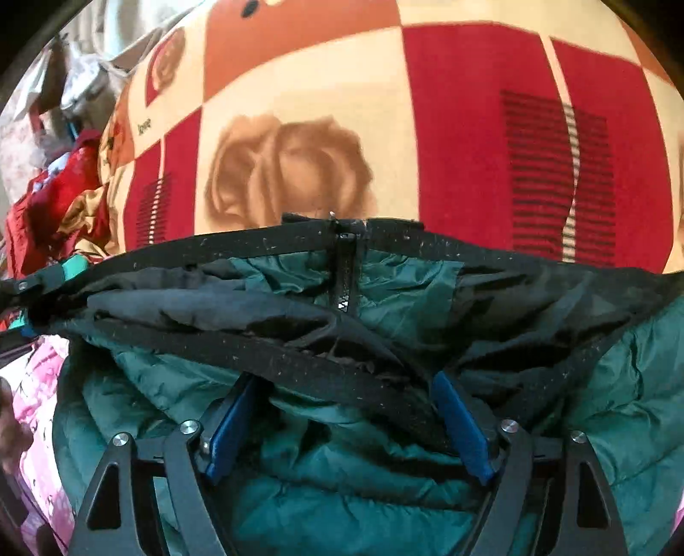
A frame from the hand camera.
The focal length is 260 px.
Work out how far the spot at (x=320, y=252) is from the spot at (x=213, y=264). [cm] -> 5.3 centimeters
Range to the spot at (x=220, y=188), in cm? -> 24.9 centimeters
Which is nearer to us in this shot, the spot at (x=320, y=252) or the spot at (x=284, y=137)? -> the spot at (x=320, y=252)
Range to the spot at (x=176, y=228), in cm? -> 30.3 centimeters
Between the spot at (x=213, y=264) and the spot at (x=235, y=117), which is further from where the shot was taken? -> the spot at (x=235, y=117)
